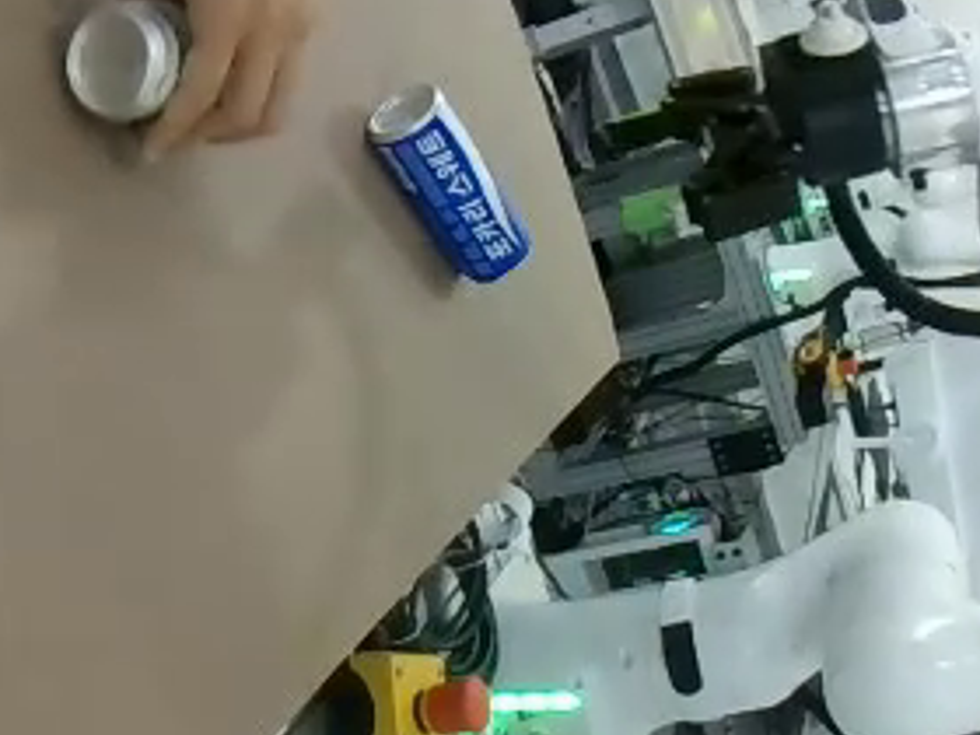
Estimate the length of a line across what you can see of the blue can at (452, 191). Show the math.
Actual size ~ 13.5 cm
Endpoints: (392, 97), (503, 271)
Apparent size = sqrt((503 - 392)**2 + (271 - 97)**2) = 206 px
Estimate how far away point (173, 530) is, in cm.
53.4
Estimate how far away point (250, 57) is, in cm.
51.6
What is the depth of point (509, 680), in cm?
100.5
